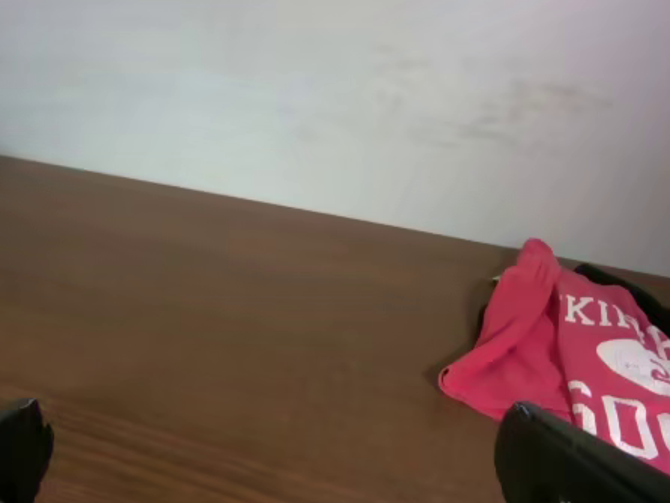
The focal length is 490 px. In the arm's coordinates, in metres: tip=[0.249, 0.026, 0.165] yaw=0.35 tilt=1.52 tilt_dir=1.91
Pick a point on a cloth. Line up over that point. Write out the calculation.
Cloth: at (571, 353)
Where the gripper would land: below the picture
Error right in the picture ≈ 0.240 m
Error up in the picture ≈ 0.218 m
Picture right, in the arm's axes = (cos(yaw), sin(yaw)) = (cos(0.35), sin(0.35)) = (0.939, 0.343)
Picture up, in the arm's axes = (-sin(yaw), cos(yaw)) = (-0.343, 0.939)
Move = error right × picture right + error up × picture up = 0.240 × (0.939, 0.343) + 0.218 × (-0.343, 0.939) = (0.151, 0.287) m
Target = tip + move = (0.249, 0.026) + (0.151, 0.287) = (0.400, 0.313) m
Length of the move = √(0.151² + 0.287²) = 0.324 m
Lined up before moving (within 0.02 m)? 0.324 ≥ 0.02, so no
